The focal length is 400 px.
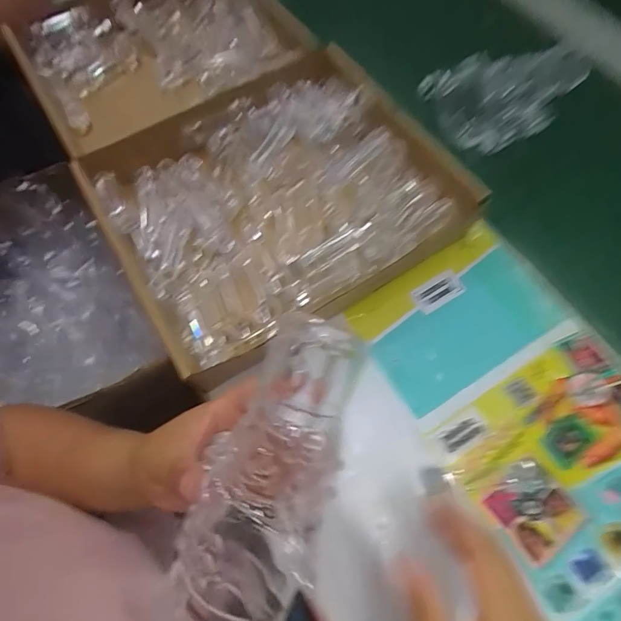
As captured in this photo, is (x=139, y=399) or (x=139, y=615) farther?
(x=139, y=399)

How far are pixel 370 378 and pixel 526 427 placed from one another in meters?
0.139

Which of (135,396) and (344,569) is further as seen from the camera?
(135,396)

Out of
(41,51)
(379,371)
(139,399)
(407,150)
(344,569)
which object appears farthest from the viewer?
(41,51)

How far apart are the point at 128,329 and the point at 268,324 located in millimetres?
338

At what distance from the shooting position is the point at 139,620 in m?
0.225

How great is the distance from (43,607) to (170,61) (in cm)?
60.1

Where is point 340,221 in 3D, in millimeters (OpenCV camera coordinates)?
(30, -90, 406)

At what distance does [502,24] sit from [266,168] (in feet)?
2.520

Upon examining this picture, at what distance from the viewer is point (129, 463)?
27.5 cm

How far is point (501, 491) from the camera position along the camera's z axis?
1.077ft

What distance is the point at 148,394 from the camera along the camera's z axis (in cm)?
46.3

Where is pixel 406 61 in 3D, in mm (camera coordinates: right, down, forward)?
(211, -549, 889)

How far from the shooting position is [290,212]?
0.440 m

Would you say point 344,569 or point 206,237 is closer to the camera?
point 344,569

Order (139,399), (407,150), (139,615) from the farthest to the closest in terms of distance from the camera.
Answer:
(139,399) > (407,150) > (139,615)

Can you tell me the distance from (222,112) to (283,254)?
18.9cm

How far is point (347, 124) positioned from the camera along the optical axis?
17.80 inches

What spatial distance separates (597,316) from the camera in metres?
0.570

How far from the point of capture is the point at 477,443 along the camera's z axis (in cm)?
34.5

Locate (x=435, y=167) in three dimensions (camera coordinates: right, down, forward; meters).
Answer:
(0.129, -0.148, 0.417)

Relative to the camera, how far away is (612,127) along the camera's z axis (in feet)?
1.565

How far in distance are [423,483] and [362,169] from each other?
31.2 cm
